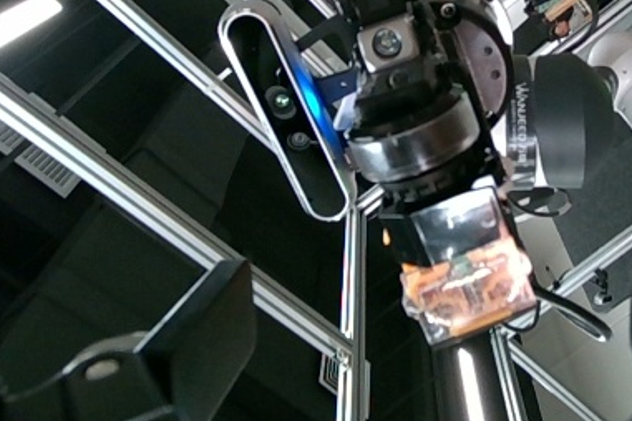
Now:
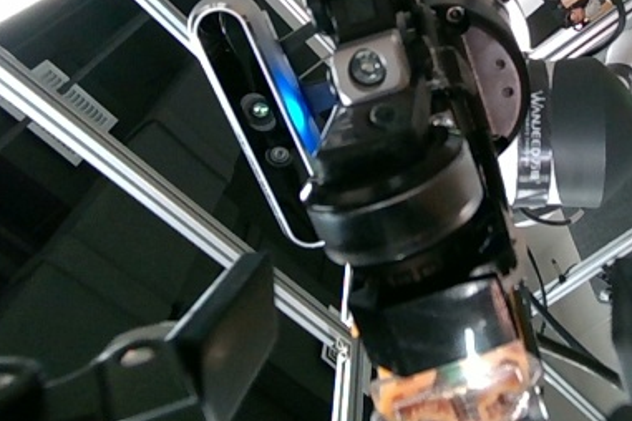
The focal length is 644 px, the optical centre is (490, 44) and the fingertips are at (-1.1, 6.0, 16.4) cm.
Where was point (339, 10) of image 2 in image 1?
[360, 1]
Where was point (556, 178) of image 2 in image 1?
[541, 161]
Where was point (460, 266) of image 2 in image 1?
[465, 181]
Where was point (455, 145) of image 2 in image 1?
[456, 93]
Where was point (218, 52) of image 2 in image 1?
[245, 51]
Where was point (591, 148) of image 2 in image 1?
[572, 132]
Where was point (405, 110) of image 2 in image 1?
[418, 71]
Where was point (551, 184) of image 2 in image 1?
[537, 167]
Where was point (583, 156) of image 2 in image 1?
[564, 140]
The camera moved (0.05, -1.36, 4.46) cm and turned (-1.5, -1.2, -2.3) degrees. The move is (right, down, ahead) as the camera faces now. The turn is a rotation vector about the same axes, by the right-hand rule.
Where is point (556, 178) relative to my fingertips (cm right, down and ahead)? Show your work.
In image 1: (541, 161)
Lens distortion: small
With the camera's turn undone = (541, 161) rotated by (1.5, 1.2, 2.3) degrees = (550, 146)
Disparity in y = 146 − 178 = -32 px
Pixels from centre = 146 − 44 = 102 px
Depth = (focal length × move down − pixels from centre × move ahead) ÷ disparity = (644 × (-1.36) − 102 × 4.46) ÷ (-32) = (-875.84 − 454.92) ÷ (-32) = -1330.76 ÷ (-32) = 41.6 cm
Right of the camera = (x − centre x) × depth ÷ focal length = (556 − 490) × 41.6 ÷ 644 = 4.3 cm
Down from the camera = (y − centre y) × depth ÷ focal length = (178 − 44) × 41.6 ÷ 644 = 8.7 cm
Offset = (right, down, depth) − fingertips = (4.3, 8.7, 41.6) − (-1.1, 6.0, 16.4) = (5.4, 2.7, 25.2) cm
Would the fingertips close on that exact spot? no
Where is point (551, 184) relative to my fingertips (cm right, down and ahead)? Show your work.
In image 1: (537, 167)
Lens distortion: small
With the camera's turn undone = (537, 167) rotated by (1.5, 1.2, 2.3) degrees = (546, 152)
Disparity in y = 152 − 184 = -32 px
Pixels from centre = 152 − 44 = 108 px
Depth = (focal length × move down − pixels from centre × move ahead) ÷ disparity = (644 × (-1.36) − 108 × 4.46) ÷ (-32) = (-875.84 − 481.68) ÷ (-32) = -1357.52 ÷ (-32) = 42.4 cm
Right of the camera = (x − centre x) × depth ÷ focal length = (551 − 490) × 42.4 ÷ 644 = 4.0 cm
Down from the camera = (y − centre y) × depth ÷ focal length = (184 − 44) × 42.4 ÷ 644 = 9.2 cm
Offset = (right, down, depth) − fingertips = (4.0, 9.2, 42.4) − (-1.1, 6.0, 16.4) = (5.1, 3.2, 26.0) cm
Would the fingertips close on that exact spot? no
